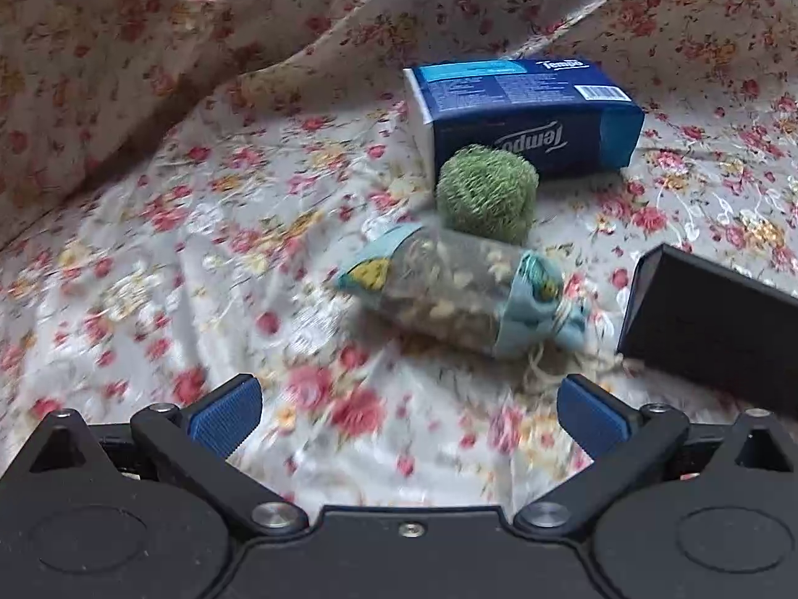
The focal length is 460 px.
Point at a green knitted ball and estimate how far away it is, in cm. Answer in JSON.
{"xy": [485, 190], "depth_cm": 26.0}
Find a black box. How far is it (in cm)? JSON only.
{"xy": [701, 321], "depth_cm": 20.2}
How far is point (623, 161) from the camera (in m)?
0.324
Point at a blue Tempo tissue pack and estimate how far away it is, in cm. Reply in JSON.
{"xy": [557, 112], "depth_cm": 28.7}
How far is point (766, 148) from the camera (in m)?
0.367
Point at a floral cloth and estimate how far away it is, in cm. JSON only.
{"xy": [159, 115], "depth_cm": 38.9}
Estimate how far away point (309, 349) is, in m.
0.247
